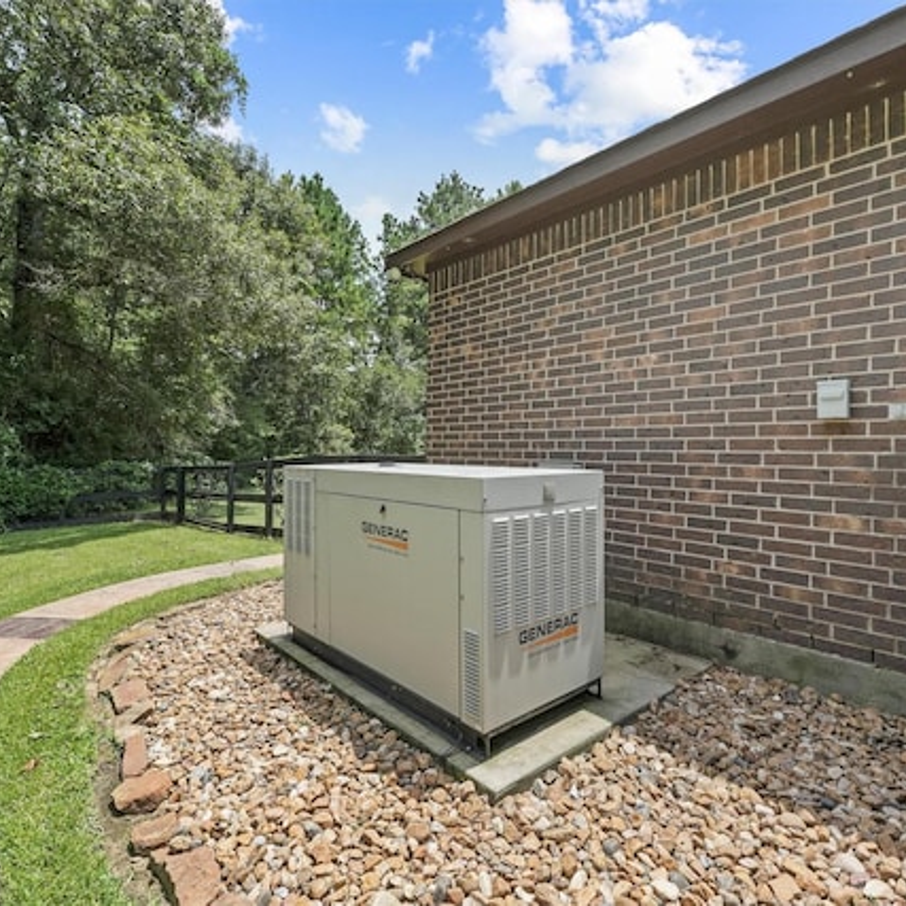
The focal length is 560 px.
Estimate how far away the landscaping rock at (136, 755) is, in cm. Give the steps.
Edges: (135, 733), (134, 776)
True span: about 17.4 cm
Apparent span = sqrt((135 - 134)^2 + (776 - 733)^2) = 43 px
Depth = focal length * true span / apparent span = 560 * 17.4 / 43 = 226.6 cm
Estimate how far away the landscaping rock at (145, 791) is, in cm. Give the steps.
Edges: (111, 804), (172, 782)
True span: about 23.1 cm
Apparent span = sqrt((172 - 111)^2 + (804 - 782)^2) = 65 px
Depth = focal length * true span / apparent span = 560 * 23.1 / 65 = 199.0 cm
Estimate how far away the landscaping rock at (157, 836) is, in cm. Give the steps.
Edges: (130, 841), (179, 825)
True span: about 16.7 cm
Apparent span = sqrt((179 - 130)^2 + (841 - 825)^2) = 52 px
Depth = focal length * true span / apparent span = 560 * 16.7 / 52 = 179.8 cm
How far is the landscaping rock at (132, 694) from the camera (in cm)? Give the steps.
Edges: (111, 703), (145, 682)
True span: about 20.1 cm
Apparent span = sqrt((145 - 111)^2 + (703 - 682)^2) = 40 px
Depth = focal length * true span / apparent span = 560 * 20.1 / 40 = 281.4 cm
